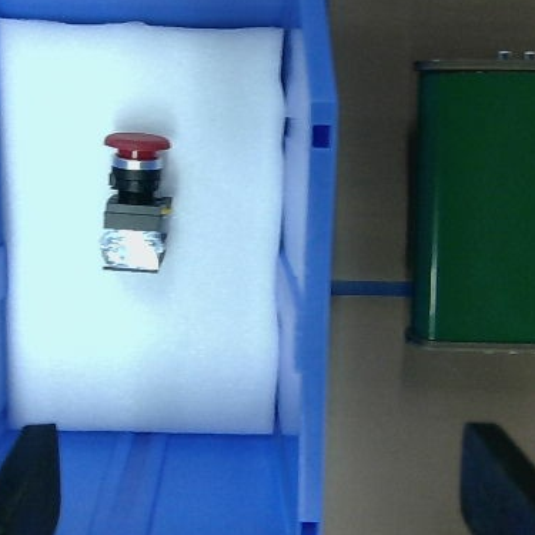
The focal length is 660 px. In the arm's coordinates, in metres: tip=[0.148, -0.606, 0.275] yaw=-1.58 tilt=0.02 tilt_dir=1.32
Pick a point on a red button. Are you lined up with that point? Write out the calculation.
Red button: at (133, 146)
Where the gripper would land: (248, 250)
Error right in the image ≈ -0.063 m
Error up in the image ≈ 0.065 m
Image right, in the arm's axes = (cos(yaw), sin(yaw)) = (cos(-1.58), sin(-1.58)) = (-0.009, -1.000)
Image up, in the arm's axes = (-sin(yaw), cos(yaw)) = (1.000, -0.009)
Move = error right × image right + error up × image up = -0.063 × (-0.009, -1.000) + 0.065 × (1.000, -0.009) = (0.066, 0.062) m
Goal = tip + move = (0.148, -0.606) + (0.066, 0.062) = (0.214, -0.544) m
Length of the move = √(0.066² + 0.062²) = 0.091 m
Lined up (within 0.02 m)? 0.091 ≥ 0.02, so no
